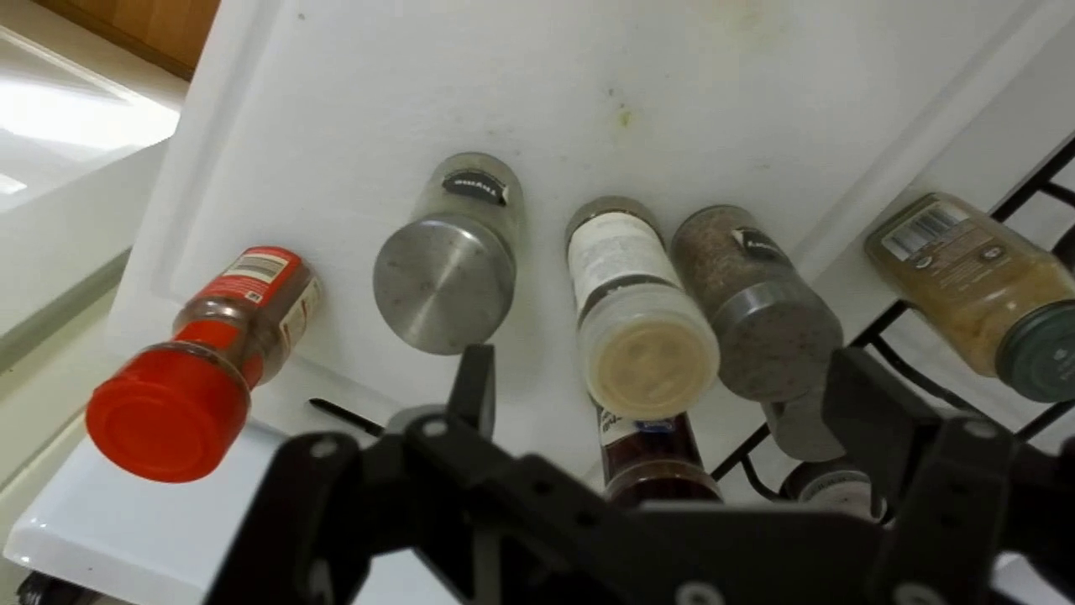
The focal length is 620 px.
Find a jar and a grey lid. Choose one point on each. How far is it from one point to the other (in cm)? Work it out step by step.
Jar: pixel (987, 286), depth ≈ 25.6 cm
Grey lid: pixel (446, 263), depth ≈ 19.1 cm
Gap across the image ≈ 21.5 cm
Depth gap = 25.6 - 19.1 = 6.5 cm
Distance = sqrt(gap across the image^2 + depth gap^2) = sqrt(21.5^2 + 6.5^2) = 22.5 cm
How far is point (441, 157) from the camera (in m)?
0.27
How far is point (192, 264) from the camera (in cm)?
29.6
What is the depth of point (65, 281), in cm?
47.8
